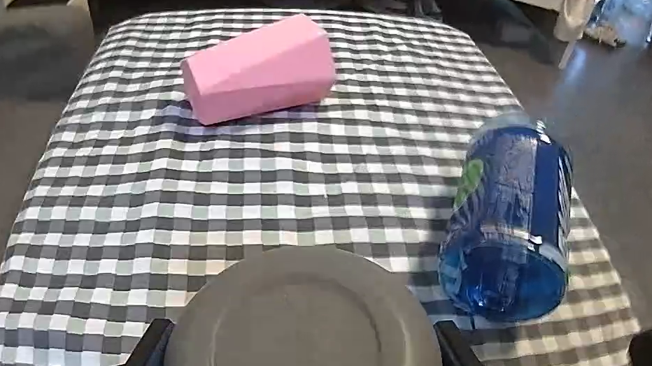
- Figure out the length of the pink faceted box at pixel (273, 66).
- roughly 102 millimetres
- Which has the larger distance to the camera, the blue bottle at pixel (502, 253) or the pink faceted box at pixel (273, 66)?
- the pink faceted box
